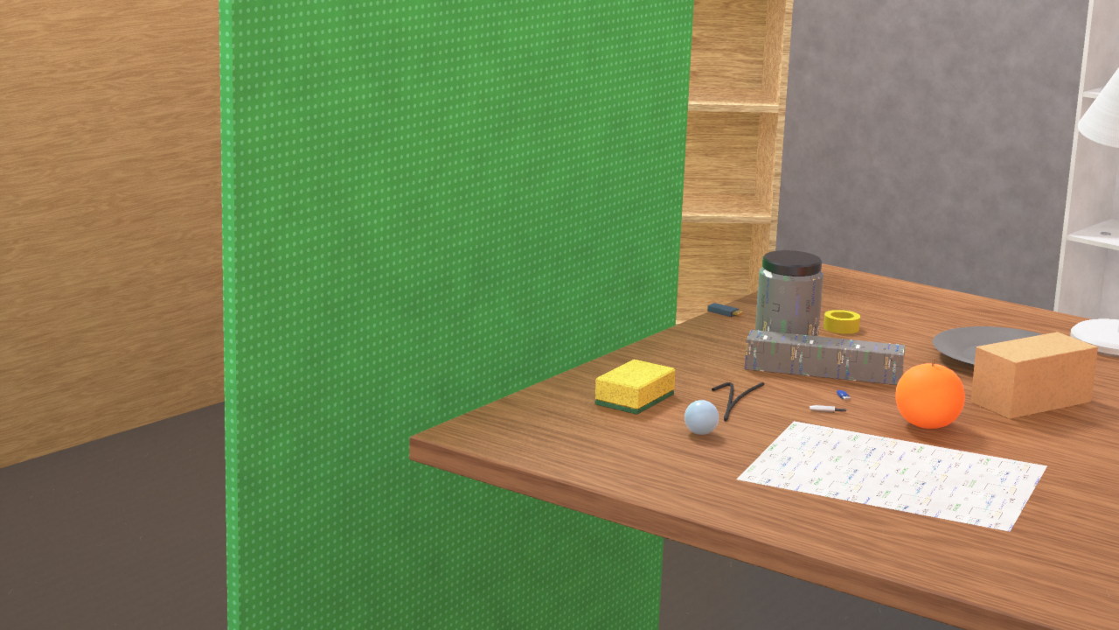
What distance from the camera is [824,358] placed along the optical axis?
247.4 centimetres

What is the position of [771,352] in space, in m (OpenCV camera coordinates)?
(0.268, 0.047, 2.487)

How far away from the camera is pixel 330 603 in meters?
2.598

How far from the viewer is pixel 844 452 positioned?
2.227m

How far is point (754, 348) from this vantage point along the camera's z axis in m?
2.491

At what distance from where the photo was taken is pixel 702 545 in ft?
6.640

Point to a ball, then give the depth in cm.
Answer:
(701,417), 224.4 cm

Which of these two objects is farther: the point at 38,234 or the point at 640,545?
the point at 38,234

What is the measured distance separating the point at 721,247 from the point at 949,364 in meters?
1.695

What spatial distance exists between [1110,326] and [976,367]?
0.378 m

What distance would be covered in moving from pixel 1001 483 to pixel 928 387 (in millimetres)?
168

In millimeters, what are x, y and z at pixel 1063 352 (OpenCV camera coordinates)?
(611, 45, 2381)

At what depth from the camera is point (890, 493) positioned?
2113mm

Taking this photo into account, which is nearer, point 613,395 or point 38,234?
point 613,395

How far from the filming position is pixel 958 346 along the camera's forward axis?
2.602m

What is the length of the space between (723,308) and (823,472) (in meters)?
0.593

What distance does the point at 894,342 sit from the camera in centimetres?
263.5

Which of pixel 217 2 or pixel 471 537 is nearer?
pixel 471 537
